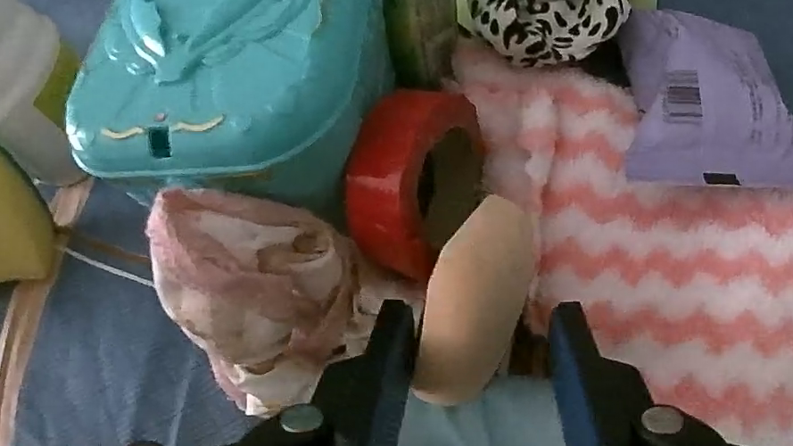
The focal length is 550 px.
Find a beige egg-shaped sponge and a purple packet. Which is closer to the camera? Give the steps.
Beige egg-shaped sponge: pixel (480, 284), depth ≈ 11.2 cm
Purple packet: pixel (716, 115), depth ≈ 13.3 cm
Depths: 11.2 < 13.3
Closer to the camera: beige egg-shaped sponge
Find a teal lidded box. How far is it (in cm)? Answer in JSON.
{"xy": [226, 53], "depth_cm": 11.0}
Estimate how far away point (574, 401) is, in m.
0.092
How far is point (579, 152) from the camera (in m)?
0.158
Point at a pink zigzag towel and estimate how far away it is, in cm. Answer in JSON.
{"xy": [689, 249], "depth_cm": 13.8}
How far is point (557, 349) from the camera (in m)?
0.109
